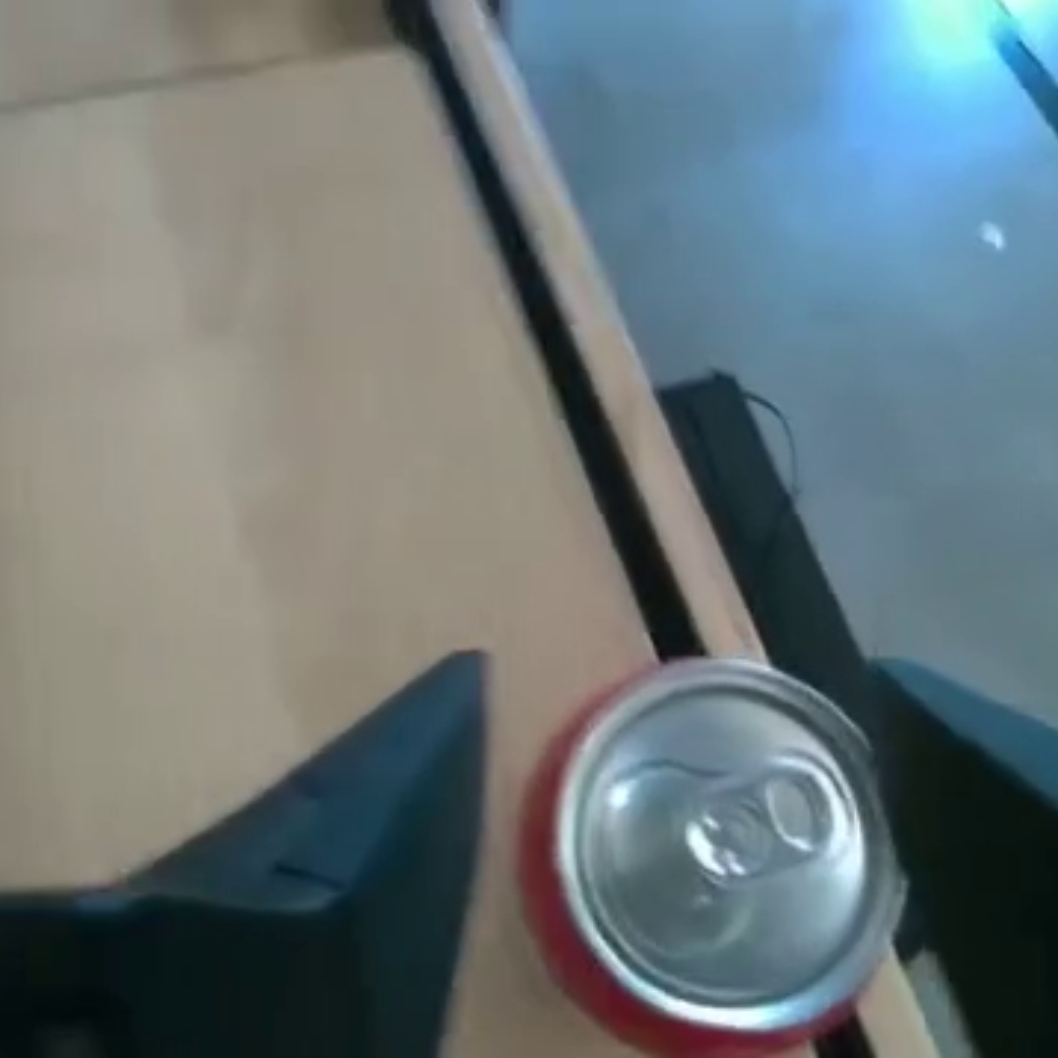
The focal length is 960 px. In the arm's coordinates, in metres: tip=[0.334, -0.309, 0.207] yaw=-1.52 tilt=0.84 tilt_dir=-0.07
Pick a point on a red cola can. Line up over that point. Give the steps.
Red cola can: at (707, 861)
Where the gripper would land: (638, 786)
Error right in the image ≈ 0.011 m
Error up in the image ≈ -0.012 m
Image right, in the arm's axes = (cos(yaw), sin(yaw)) = (cos(-1.52), sin(-1.52)) = (0.051, -0.999)
Image up, in the arm's axes = (-sin(yaw), cos(yaw)) = (0.999, 0.051)
Move = error right × image right + error up × image up = 0.011 × (0.051, -0.999) + (-0.012) × (0.999, 0.051) = (-0.011, -0.012) m
Target = tip + move = (0.334, -0.309) + (-0.011, -0.012) = (0.323, -0.321) m
Distance to move = √((-0.011)² + (-0.012)²) = 0.016 m
Lined up before moving (within 0.02 m)? 0.016 < 0.02, so yes
